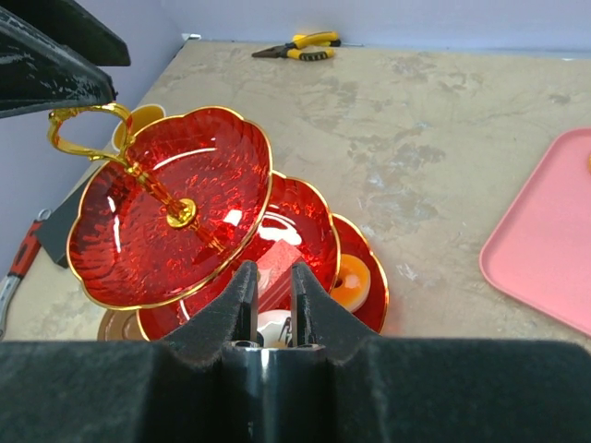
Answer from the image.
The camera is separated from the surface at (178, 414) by 43 mm.
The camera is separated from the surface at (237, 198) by 258 mm.
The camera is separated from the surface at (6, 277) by 643 mm.
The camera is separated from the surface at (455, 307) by 411 mm.
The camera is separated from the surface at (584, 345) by 361 mm.
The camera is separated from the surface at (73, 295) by 585 mm.
